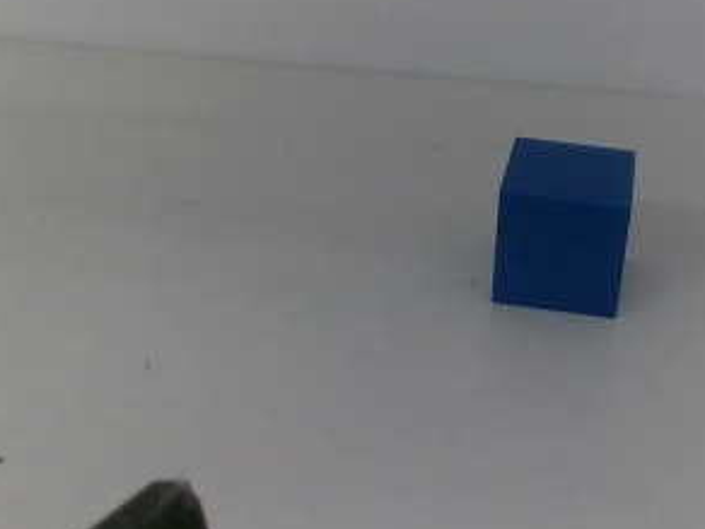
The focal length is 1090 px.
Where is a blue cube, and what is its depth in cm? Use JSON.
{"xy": [566, 225], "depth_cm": 42.1}
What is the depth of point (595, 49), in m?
0.641
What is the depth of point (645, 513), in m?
0.341
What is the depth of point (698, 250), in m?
0.491
